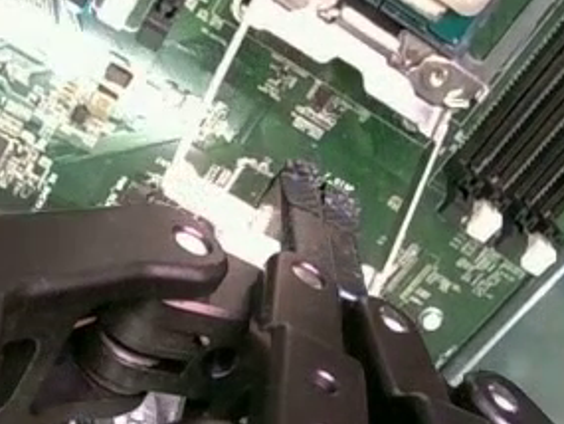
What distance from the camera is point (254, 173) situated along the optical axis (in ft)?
0.762

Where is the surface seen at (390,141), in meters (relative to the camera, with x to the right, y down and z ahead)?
(0.031, -0.020, 0.230)

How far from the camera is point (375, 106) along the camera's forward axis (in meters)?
0.224

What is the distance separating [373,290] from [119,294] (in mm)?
160

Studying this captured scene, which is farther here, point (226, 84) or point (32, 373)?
point (226, 84)

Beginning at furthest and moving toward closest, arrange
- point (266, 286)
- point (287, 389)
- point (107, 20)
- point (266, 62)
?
point (266, 62) > point (107, 20) > point (266, 286) > point (287, 389)

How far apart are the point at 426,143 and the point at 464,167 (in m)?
0.013

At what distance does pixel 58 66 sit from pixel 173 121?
0.035 meters

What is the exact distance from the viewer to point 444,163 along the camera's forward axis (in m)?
0.233

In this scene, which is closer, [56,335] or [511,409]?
[56,335]

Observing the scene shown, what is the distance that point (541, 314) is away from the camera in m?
0.240

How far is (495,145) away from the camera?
0.229 meters

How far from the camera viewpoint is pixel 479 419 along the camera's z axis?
0.341 ft

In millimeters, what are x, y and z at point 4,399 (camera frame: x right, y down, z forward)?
(-34, 23, 93)

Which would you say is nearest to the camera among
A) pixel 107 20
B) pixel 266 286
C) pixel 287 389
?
pixel 287 389

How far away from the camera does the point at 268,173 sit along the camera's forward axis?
0.763ft

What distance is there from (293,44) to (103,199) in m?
0.075

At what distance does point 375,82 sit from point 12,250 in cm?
13.6

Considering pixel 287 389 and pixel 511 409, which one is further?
pixel 511 409

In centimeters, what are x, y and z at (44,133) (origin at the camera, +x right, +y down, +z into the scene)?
(-6.8, -2.2, 22.4)

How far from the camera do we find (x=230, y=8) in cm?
21.1

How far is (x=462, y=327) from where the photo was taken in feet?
0.851

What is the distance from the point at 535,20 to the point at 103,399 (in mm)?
160
